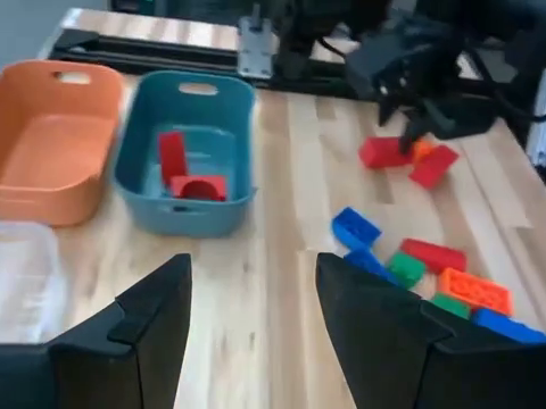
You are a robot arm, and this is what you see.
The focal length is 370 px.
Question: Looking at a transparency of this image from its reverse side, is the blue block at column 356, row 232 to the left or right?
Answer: Left

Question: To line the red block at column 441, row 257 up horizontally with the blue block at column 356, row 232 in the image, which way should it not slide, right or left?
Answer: Right

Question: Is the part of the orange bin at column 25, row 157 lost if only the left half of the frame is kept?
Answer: No

